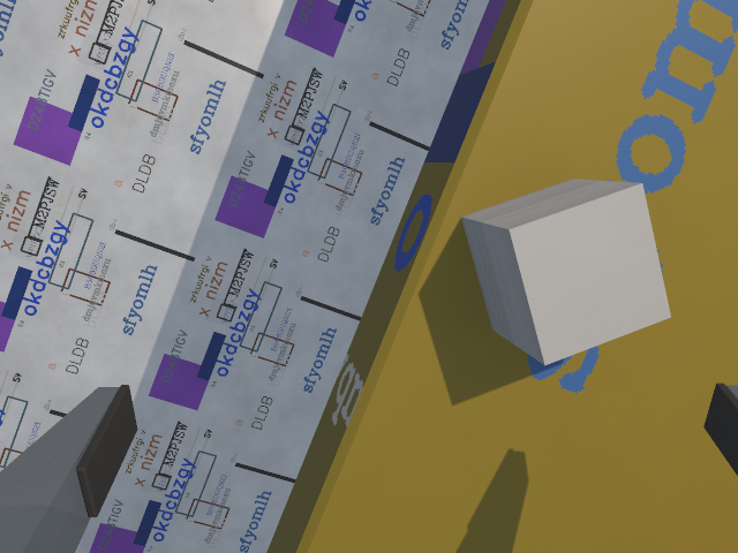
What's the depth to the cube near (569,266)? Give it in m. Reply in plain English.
The cube near (569,266) appears at a camera distance of 0.124 m.
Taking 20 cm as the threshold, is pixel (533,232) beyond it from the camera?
No
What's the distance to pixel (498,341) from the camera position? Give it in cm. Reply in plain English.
In camera coordinates, pixel (498,341) has a depth of 15.4 cm.
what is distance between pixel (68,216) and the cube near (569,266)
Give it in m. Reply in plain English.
The vector from pixel (68,216) to the cube near (569,266) has a length of 0.718 m.
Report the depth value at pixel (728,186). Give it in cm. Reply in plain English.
Measured from the camera, pixel (728,186) is 15.8 cm away.
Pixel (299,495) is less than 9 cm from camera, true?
No
